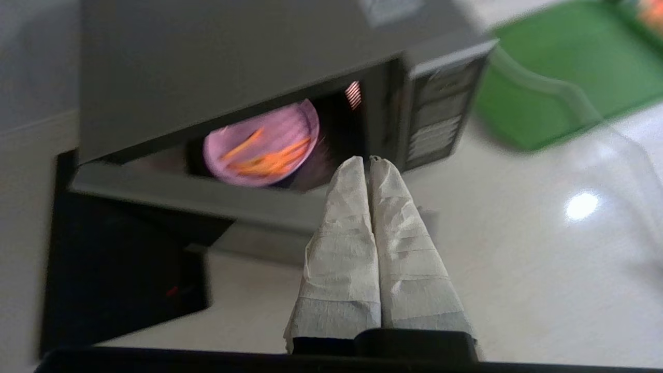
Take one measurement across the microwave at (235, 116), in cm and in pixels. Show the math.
True size ≈ 48.5 cm
Opposite edges: (80, 116), (466, 116)
Size in pixels = 466 - 80 = 386 px
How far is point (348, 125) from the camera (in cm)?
60.0
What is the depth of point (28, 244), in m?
0.650
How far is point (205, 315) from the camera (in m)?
0.554
